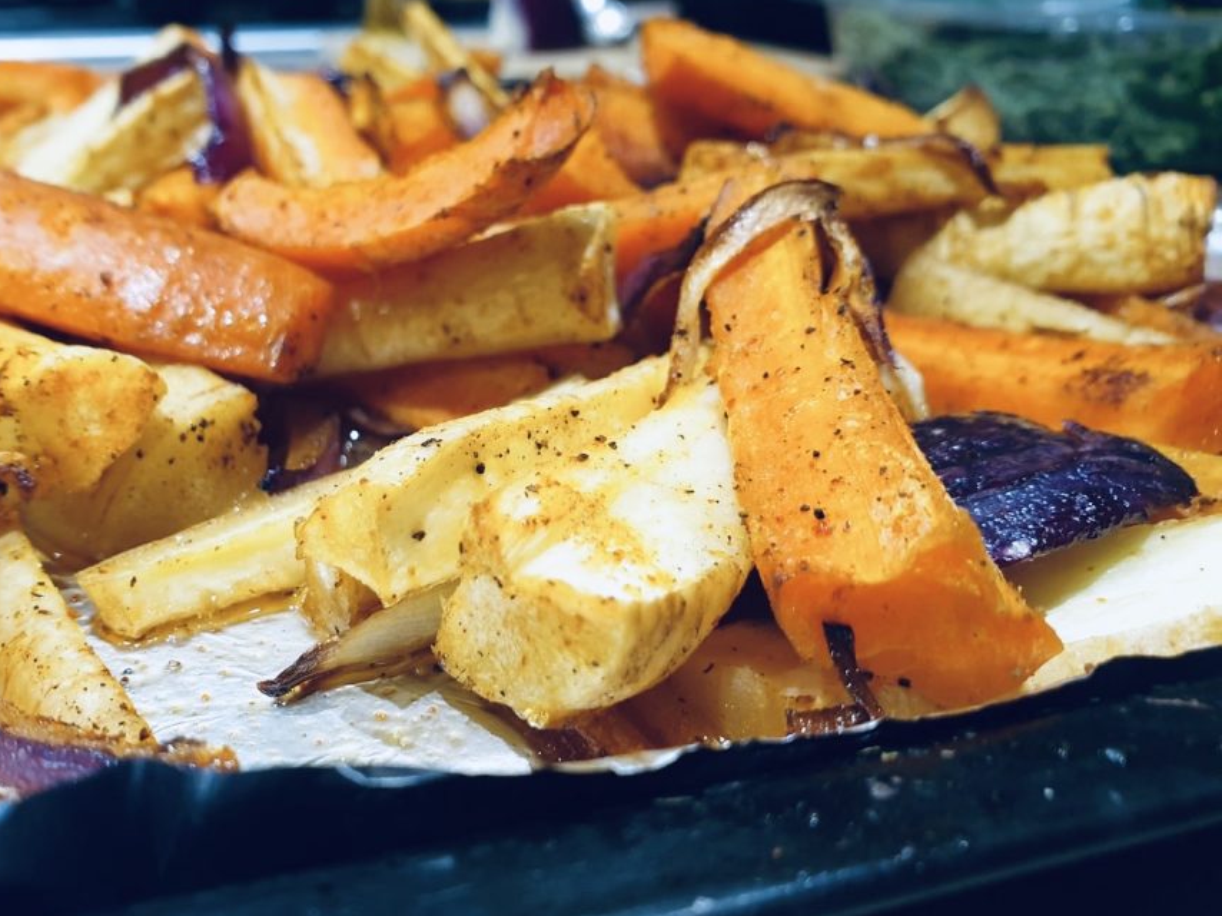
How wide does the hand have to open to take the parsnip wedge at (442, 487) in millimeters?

19 millimeters.

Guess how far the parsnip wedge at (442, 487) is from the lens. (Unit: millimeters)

249 millimeters.

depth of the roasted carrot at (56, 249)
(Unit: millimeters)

293 millimeters.

